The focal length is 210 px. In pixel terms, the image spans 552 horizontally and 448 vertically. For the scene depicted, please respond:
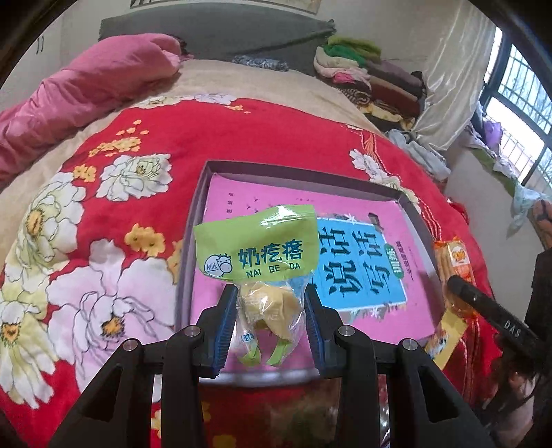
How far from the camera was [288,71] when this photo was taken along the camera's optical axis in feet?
4.211

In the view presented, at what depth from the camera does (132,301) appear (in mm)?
146

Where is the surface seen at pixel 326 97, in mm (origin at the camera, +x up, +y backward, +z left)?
(624, -789, -247)

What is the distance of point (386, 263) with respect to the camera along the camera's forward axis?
23.0cm

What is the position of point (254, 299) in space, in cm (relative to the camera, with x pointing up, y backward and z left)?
(-3.1, -10.2, 0.8)

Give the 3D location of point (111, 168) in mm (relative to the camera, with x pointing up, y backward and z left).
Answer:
(89, -211, 211)

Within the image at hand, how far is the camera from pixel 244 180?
0.257 metres

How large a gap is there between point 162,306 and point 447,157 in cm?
177.1

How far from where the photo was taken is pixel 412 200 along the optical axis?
33.9 cm

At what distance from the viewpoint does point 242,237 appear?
11.6 cm

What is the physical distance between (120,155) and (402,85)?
194.7cm

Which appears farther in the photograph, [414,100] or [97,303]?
[414,100]

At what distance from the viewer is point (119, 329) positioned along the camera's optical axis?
0.127m

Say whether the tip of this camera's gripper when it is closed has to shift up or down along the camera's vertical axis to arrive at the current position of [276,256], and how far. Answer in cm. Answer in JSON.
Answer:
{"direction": "up", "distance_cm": 2.3}

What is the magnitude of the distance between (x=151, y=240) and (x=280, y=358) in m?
0.149

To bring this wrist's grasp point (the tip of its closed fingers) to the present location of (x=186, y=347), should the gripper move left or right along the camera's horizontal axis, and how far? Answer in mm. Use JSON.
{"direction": "left", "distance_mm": 30}

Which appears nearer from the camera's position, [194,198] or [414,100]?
[194,198]

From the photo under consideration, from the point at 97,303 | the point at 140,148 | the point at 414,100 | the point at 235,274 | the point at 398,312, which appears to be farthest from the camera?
the point at 414,100

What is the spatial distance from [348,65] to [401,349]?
177.5 cm

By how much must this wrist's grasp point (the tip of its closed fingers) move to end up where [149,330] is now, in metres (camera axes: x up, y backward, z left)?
(-0.040, -0.005, 0.096)

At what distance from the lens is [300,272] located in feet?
0.382

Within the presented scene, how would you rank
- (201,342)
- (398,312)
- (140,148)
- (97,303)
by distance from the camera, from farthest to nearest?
(140,148) → (398,312) → (97,303) → (201,342)

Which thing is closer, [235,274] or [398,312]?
[235,274]

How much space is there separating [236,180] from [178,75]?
90.8 cm

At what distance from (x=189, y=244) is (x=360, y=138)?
1.718 ft

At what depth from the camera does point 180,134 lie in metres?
0.307

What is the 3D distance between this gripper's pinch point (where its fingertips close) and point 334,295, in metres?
0.087
